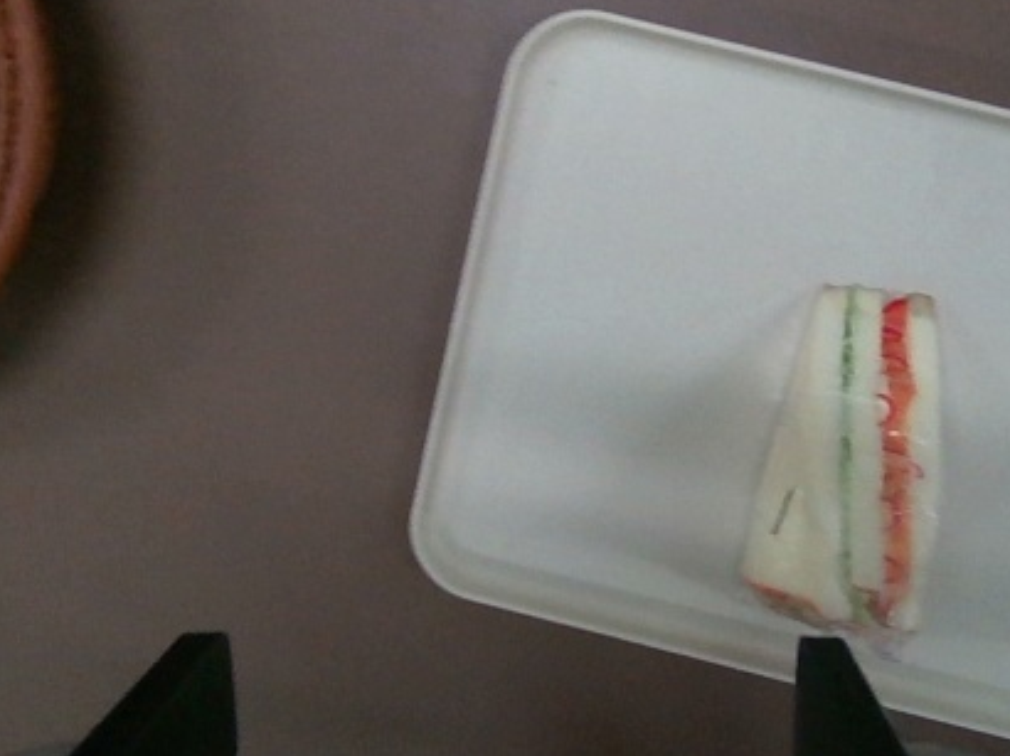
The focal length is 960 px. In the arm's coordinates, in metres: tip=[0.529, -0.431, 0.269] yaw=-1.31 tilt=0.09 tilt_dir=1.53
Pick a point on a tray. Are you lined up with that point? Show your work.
Tray: at (612, 331)
Spot straight below the gripper: (614, 375)
Offset right in the image ≈ -0.001 m
Offset up in the image ≈ 0.020 m
Image right, in the arm's axes = (cos(yaw), sin(yaw)) = (cos(-1.31), sin(-1.31)) = (0.258, -0.966)
Image up, in the arm's axes = (-sin(yaw), cos(yaw)) = (0.966, 0.258)
Move = offset right × image right + offset up × image up = -0.001 × (0.258, -0.966) + 0.020 × (0.966, 0.258) = (0.019, 0.006) m
Goal = tip + move = (0.529, -0.431) + (0.019, 0.006) = (0.548, -0.425) m
Length of the move = √(0.019² + 0.006²) = 0.01992 m
Lined up (within 0.02 m)? 0.01992 < 0.02, so yes
